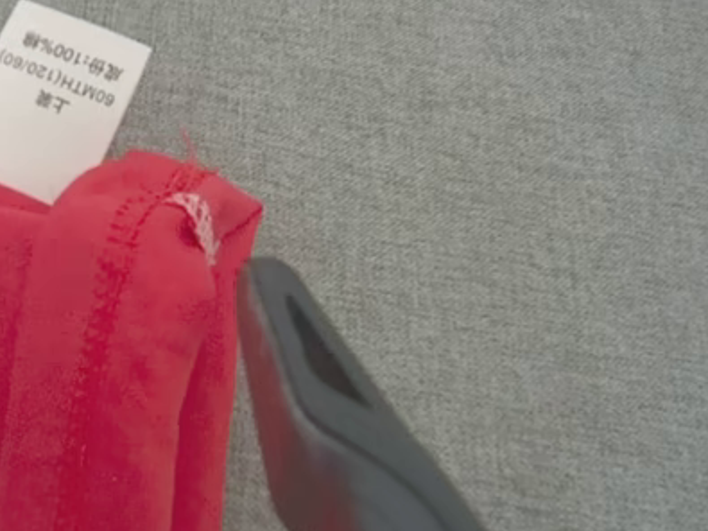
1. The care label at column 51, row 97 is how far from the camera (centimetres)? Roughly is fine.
From the viewpoint of this photo, the care label at column 51, row 97 is 15 centimetres away.
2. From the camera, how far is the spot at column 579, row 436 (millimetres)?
In this image, the depth of the spot at column 579, row 436 is roughly 178 millimetres.
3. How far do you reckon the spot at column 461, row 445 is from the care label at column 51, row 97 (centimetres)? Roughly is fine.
The straight-line distance between the spot at column 461, row 445 and the care label at column 51, row 97 is 10 centimetres.
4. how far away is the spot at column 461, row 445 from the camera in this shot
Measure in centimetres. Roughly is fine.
Looking through the camera, the spot at column 461, row 445 is about 17 centimetres away.
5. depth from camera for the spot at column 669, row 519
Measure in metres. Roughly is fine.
From the viewpoint of this photo, the spot at column 669, row 519 is 0.18 metres away.
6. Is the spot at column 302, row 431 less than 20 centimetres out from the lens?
yep
